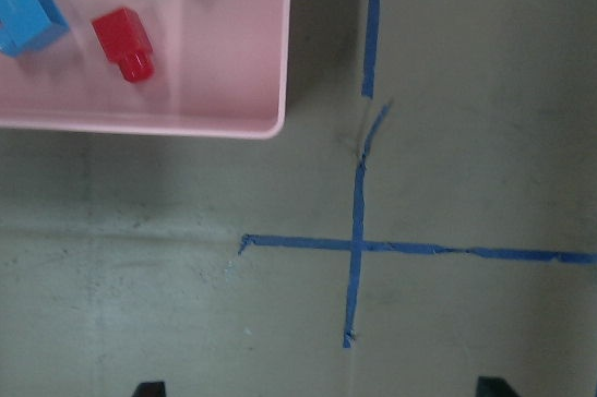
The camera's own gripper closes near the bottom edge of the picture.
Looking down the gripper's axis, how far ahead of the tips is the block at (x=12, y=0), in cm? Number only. 27.7
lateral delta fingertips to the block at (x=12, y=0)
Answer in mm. left 233
